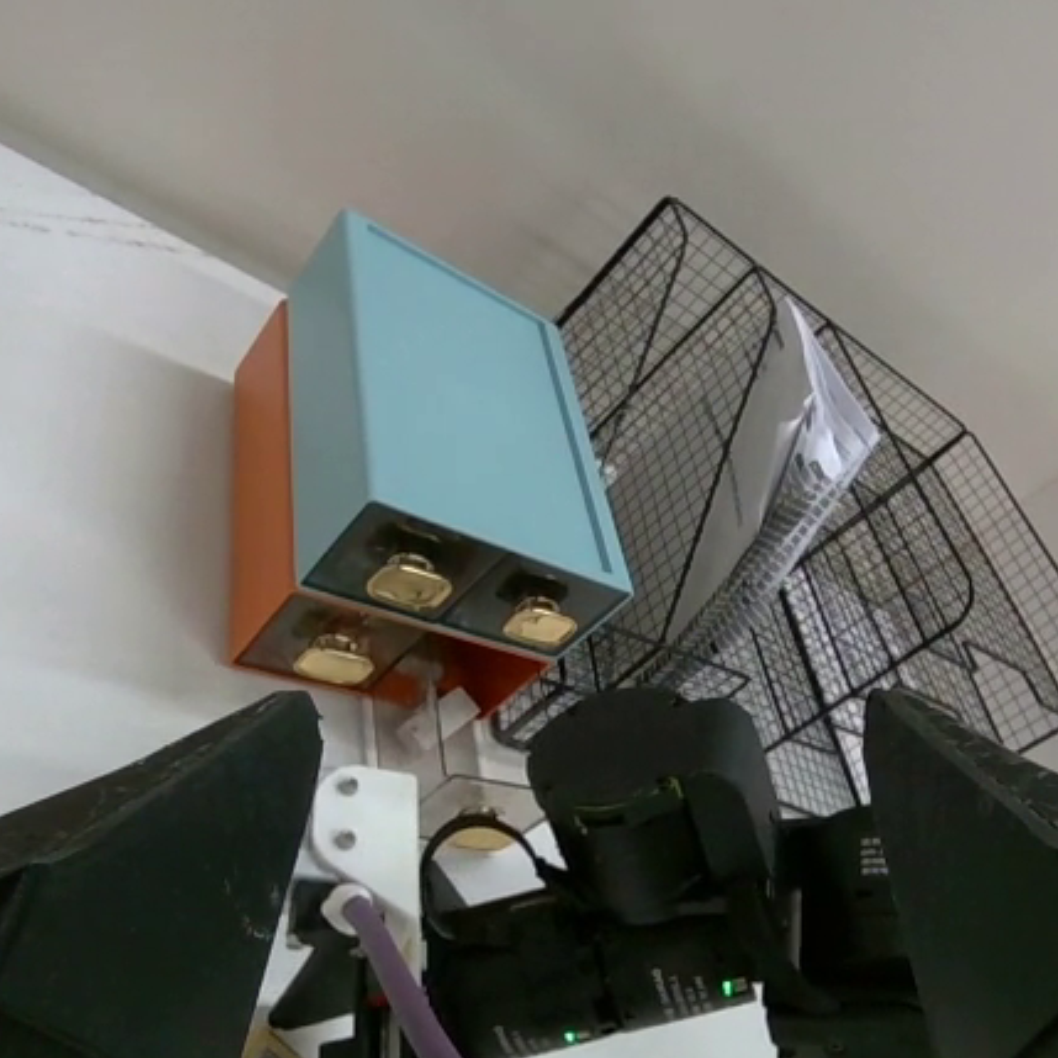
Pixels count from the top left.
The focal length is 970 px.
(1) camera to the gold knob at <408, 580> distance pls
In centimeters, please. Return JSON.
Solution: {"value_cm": 45.5}
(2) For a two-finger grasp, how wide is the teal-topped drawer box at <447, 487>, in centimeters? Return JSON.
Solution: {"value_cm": 17.3}
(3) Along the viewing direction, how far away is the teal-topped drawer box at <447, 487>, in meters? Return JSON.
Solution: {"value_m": 0.466}
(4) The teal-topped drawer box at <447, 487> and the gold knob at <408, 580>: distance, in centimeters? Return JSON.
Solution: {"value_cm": 5.0}
